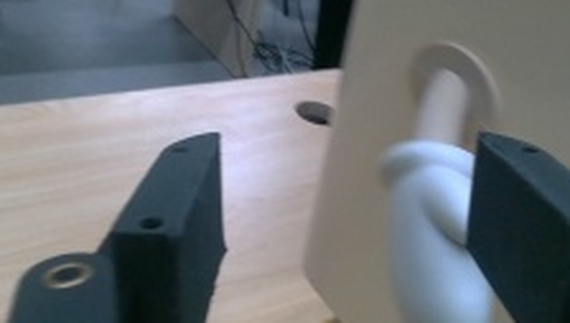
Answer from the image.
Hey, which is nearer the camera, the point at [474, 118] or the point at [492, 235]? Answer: Weighing the point at [474, 118] against the point at [492, 235] for camera distance, the nearer is the point at [492, 235].
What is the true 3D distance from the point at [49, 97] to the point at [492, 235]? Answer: The straight-line distance between the point at [49, 97] and the point at [492, 235] is 165.7 centimetres.
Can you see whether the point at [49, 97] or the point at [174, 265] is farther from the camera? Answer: Comparing the point at [174, 265] and the point at [49, 97], the more distant object is the point at [49, 97].
